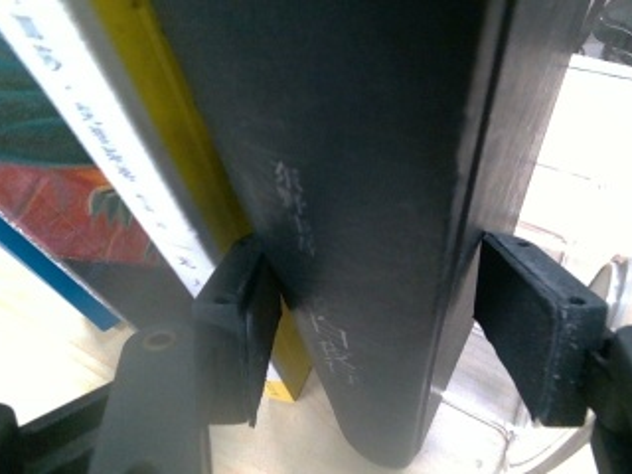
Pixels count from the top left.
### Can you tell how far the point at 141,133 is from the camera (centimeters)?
About 8 centimeters.

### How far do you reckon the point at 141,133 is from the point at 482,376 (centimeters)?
About 19 centimeters.

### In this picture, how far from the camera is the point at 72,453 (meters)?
About 0.06 meters.

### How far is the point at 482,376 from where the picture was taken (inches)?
About 8 inches.

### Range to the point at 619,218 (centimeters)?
About 24 centimeters.

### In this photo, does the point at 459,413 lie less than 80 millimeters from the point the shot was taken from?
No.

